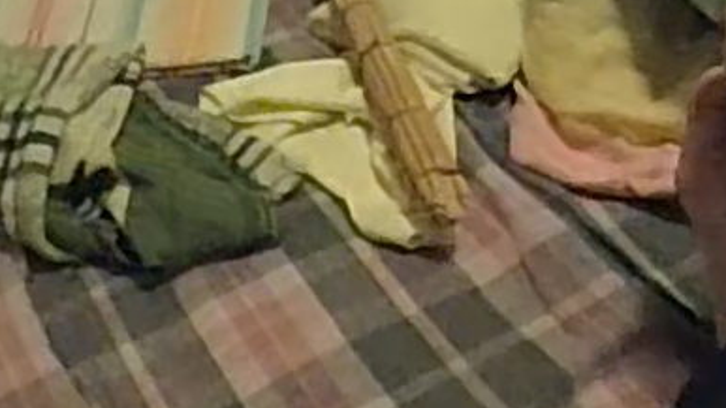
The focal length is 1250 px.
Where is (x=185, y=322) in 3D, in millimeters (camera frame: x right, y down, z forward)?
(-107, 71, 752)

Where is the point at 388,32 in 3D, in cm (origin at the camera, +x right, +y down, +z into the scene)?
(1.9, -12.4, 91.6)

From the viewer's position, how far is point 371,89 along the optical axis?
33.98 inches

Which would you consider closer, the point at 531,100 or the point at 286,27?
the point at 531,100

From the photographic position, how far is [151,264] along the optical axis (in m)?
0.773

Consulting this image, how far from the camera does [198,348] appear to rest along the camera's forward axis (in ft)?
2.415

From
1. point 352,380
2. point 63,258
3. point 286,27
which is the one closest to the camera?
point 352,380

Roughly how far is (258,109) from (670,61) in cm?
28.1

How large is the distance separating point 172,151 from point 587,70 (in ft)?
0.928

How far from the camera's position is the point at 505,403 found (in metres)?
0.683

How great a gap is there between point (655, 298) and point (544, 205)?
0.314ft

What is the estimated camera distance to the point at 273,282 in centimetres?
76.9

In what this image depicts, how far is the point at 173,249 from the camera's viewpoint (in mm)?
777

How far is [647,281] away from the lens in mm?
748

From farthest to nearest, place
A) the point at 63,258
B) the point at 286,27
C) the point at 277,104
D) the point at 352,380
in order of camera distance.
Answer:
the point at 286,27, the point at 277,104, the point at 63,258, the point at 352,380

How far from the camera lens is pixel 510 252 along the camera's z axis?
773mm

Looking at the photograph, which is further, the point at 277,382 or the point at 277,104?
the point at 277,104

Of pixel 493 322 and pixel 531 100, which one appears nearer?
pixel 493 322

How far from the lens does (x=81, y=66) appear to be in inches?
34.42

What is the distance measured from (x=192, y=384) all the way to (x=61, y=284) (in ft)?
0.399

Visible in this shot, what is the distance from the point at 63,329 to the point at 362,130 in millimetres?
243

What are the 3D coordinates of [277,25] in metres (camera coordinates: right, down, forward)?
(-0.066, -0.137, 0.967)

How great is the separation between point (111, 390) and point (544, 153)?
0.318 metres
